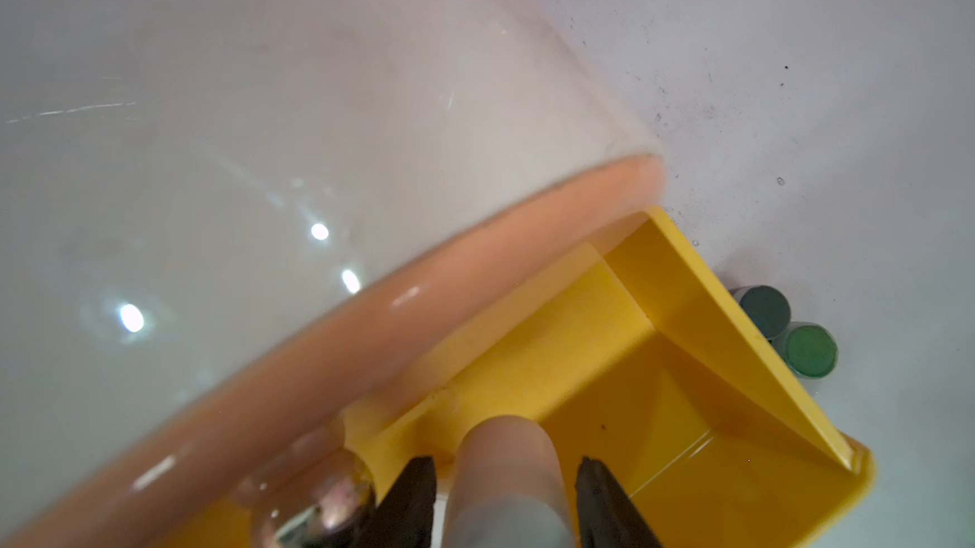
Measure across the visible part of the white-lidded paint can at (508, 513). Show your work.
Physical span ≈ 2.7 cm
Edges: (447, 513), (570, 513)
Span in the image = 570 − 447 = 123 px
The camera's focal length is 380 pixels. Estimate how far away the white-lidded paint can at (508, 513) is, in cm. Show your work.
Depth = focal length × physical span ÷ span in the image = 380 × 2.7 ÷ 123 = 8.3 cm
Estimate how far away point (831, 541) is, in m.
0.25
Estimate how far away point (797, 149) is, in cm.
28.3
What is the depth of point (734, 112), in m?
0.29
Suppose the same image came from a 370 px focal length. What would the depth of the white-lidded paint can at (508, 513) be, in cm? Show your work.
Depth = focal length × physical span ÷ span in the image = 370 × 2.7 ÷ 123 = 8.1 cm
